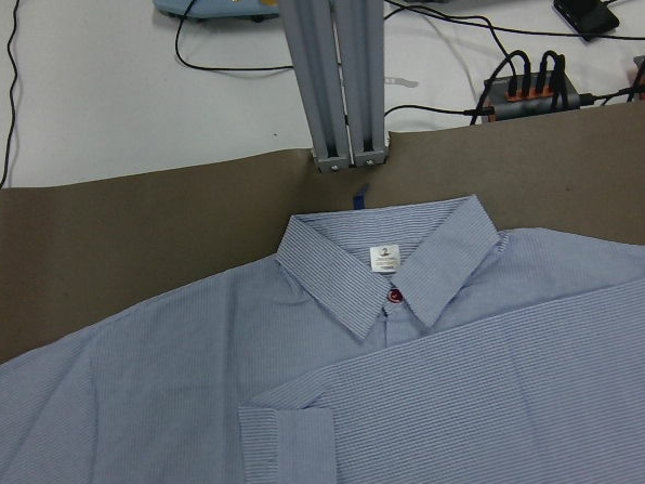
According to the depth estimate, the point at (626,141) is 44.5 cm from the camera.
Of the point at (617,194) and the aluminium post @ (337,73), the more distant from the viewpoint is the point at (617,194).
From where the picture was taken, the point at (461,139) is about 46.6 cm away.
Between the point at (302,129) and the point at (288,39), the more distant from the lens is the point at (302,129).
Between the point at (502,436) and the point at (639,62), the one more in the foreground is the point at (502,436).
